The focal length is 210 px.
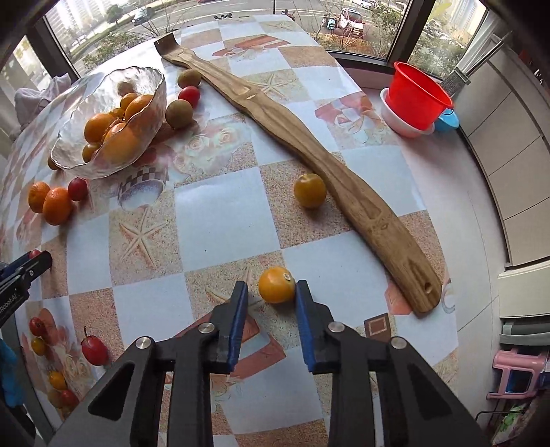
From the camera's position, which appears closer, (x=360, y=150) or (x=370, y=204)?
(x=370, y=204)

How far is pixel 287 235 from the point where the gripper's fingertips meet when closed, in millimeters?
39

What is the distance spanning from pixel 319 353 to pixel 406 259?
0.315ft

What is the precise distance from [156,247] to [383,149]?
19.8 centimetres

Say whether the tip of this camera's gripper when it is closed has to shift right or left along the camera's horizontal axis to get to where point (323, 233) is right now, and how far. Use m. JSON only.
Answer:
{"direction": "right", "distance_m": 0.035}

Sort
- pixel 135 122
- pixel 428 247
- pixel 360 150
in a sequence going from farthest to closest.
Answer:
1. pixel 360 150
2. pixel 428 247
3. pixel 135 122

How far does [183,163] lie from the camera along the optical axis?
0.15 metres

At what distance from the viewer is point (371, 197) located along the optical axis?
0.437ft

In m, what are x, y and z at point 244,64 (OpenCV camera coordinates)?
(-0.030, -0.200, 0.188)

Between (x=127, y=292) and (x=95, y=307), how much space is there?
41mm

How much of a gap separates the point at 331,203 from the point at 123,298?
169 mm

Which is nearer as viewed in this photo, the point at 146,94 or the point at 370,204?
the point at 370,204

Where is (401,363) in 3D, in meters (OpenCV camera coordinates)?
(0.046, 0.045, 0.053)

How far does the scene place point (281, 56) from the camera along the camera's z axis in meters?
0.19

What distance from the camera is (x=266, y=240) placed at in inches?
5.39

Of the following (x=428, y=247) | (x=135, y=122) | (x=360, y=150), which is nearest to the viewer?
(x=135, y=122)

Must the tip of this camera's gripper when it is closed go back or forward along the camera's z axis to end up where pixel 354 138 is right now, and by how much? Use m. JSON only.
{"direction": "forward", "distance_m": 0.027}

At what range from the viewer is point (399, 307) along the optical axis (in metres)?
0.12

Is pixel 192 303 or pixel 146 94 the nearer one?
pixel 192 303

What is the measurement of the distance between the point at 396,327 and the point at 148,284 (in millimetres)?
178

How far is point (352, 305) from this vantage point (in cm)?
12.6

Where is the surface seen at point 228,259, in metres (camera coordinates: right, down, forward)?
(-0.027, 0.016, 0.134)

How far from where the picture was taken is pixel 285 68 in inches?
7.18

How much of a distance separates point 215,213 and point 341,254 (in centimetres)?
9.0

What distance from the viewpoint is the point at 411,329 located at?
0.12 metres

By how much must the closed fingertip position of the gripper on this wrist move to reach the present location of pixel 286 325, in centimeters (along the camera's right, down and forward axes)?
(0.9, 2.0, -0.6)

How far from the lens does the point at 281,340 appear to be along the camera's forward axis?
0.12 meters
